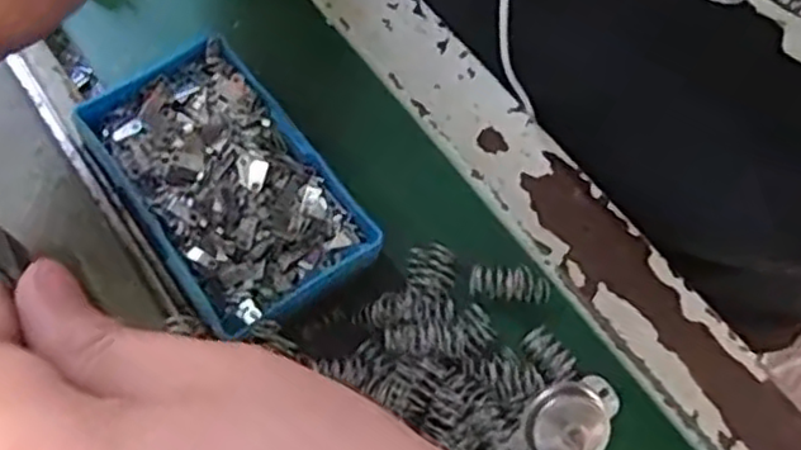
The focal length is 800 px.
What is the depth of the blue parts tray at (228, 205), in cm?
31.2
